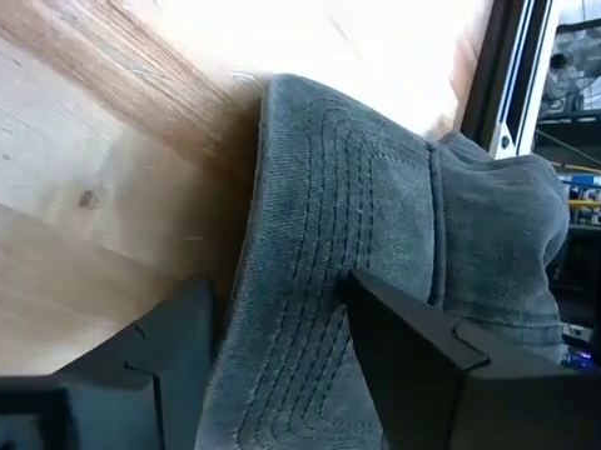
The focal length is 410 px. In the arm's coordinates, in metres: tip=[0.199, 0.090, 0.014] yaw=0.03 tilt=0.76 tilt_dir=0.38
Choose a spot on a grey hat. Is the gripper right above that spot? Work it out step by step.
Grey hat: at (354, 238)
Spot straight below the gripper: (289, 290)
Gap right in the picture ≈ 0.016 m
Gap up in the picture ≈ 0.014 m
Picture right, in the arm's axes = (cos(yaw), sin(yaw)) = (cos(0.03), sin(0.03)) = (1.000, 0.030)
Picture up, in the arm's axes = (-sin(yaw), cos(yaw)) = (-0.030, 1.000)
Move = gap right × picture right + gap up × picture up = 0.016 × (1.000, 0.030) + 0.014 × (-0.030, 1.000) = (0.016, 0.014) m
Goal = tip + move = (0.199, 0.090) + (0.016, 0.014) = (0.215, 0.104) m
Length of the move = √(0.016² + 0.014²) = 0.021 m
Lined up (within 0.02 m)? 0.021 ≥ 0.02, so no
